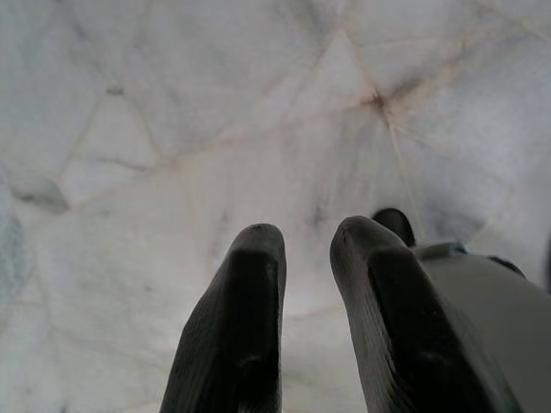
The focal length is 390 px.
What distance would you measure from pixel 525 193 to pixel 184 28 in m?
0.648

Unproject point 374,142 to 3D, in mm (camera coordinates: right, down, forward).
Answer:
(165, -107, 648)

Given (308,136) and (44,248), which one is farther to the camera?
(44,248)

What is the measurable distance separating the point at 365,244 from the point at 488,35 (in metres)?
0.695

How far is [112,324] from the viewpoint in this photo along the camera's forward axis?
74.7 centimetres

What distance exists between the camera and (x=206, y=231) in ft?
2.303

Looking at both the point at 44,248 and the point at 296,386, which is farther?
the point at 44,248

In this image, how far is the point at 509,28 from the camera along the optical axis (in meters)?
0.618

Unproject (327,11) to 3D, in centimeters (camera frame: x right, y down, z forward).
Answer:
(8.9, -33.1, 66.0)

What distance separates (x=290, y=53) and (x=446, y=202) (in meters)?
0.363

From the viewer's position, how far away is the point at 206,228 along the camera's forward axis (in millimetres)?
702

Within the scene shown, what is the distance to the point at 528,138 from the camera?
0.616m

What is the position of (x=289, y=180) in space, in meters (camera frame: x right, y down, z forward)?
(0.024, -0.045, 0.673)

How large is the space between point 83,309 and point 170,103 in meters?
0.433

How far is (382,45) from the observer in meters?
0.646

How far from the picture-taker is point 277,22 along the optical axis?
26.54 inches

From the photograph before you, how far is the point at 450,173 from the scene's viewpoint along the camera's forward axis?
24.84 inches

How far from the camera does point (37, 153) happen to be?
774 mm

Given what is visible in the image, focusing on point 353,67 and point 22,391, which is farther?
point 22,391

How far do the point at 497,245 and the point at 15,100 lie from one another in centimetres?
95.1

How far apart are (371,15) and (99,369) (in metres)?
0.822
